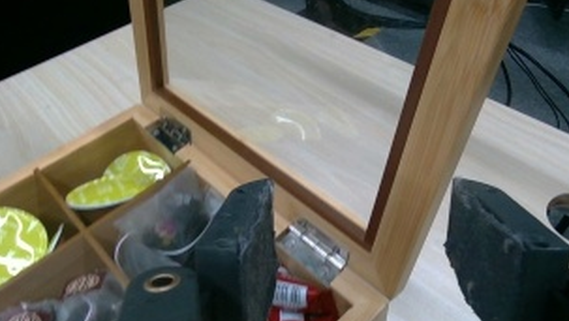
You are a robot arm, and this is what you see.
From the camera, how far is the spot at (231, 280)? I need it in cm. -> Roughly 7.0 centimeters.
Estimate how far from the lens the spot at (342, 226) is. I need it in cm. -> Depth: 19.5 centimeters.
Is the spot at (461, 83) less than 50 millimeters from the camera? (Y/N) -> N
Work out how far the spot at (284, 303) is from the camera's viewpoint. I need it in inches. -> It's about 7.9 inches away.
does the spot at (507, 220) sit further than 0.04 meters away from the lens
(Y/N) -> Y
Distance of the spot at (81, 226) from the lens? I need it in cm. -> Maybe 23.7 centimeters.
